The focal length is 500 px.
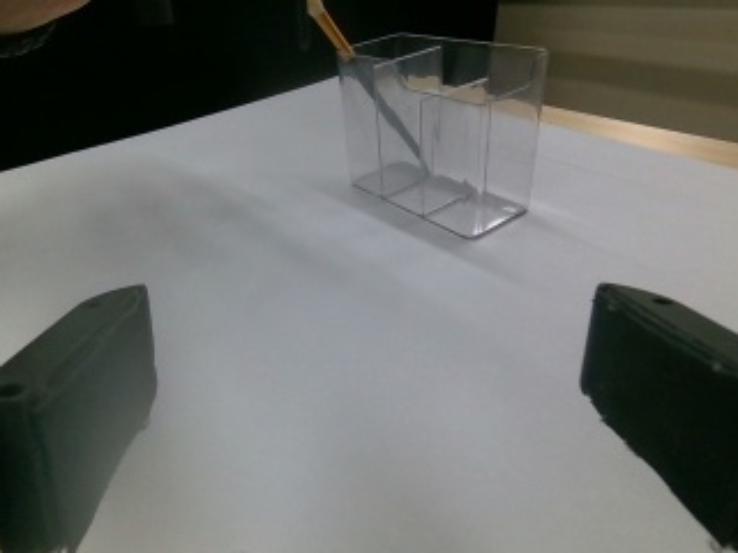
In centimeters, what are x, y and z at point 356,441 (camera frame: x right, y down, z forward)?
(-0.5, 6.6, 20.0)

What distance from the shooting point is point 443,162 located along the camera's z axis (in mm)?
302

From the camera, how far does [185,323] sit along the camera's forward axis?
0.267 m

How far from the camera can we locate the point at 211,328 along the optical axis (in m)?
0.262

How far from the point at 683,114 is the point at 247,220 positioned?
4.372 feet

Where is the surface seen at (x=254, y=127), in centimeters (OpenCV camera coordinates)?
(-12.3, -16.0, 52.9)

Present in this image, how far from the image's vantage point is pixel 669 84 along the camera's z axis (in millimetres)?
1301

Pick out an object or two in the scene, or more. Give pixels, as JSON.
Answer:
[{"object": "clear box", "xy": [448, 127]}]

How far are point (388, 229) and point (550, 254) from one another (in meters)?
0.100

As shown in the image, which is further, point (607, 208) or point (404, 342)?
point (607, 208)

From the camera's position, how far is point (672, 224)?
0.313 m

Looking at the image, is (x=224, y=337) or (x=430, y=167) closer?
(x=224, y=337)

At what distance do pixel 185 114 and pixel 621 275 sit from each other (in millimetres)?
1000

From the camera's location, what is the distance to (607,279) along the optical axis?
0.274 meters

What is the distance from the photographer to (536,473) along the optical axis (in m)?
0.185

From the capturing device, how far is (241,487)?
7.30 inches

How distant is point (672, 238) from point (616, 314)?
0.258 m

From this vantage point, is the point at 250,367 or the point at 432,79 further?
the point at 432,79
